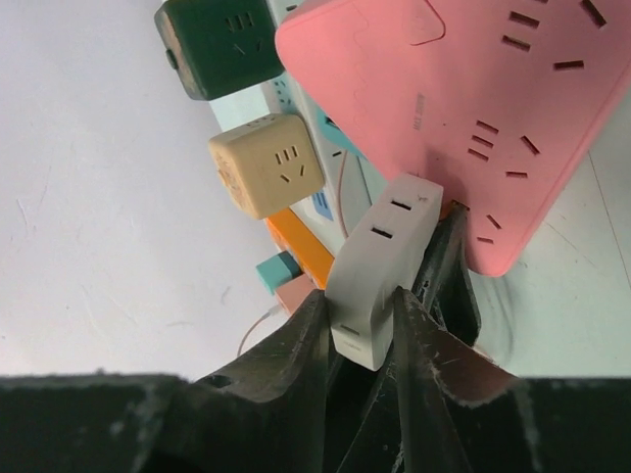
A horizontal scan of the image sees the white connector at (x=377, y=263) before the adapter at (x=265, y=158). At which edge, left or right, does the scan finish?
Answer: Left.
After the wrist spins the camera half a turn around its viewing axis, where would the adapter be relative to the white connector: left or right?
Answer: Right.
